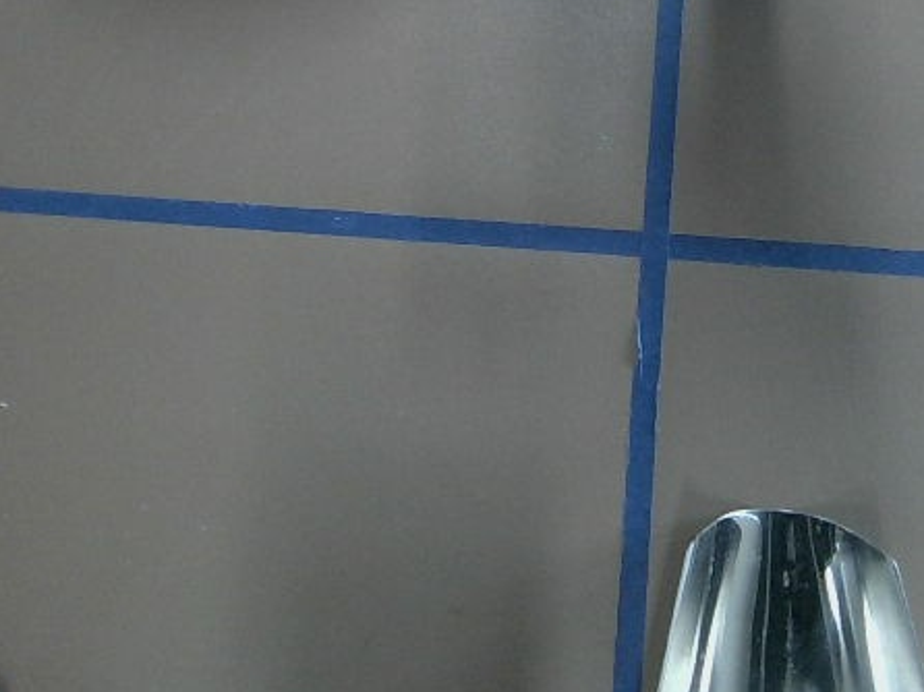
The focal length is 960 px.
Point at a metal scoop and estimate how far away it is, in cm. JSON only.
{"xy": [792, 657], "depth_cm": 32.0}
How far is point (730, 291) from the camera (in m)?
0.360
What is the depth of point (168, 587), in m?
0.348
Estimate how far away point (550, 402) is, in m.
0.355
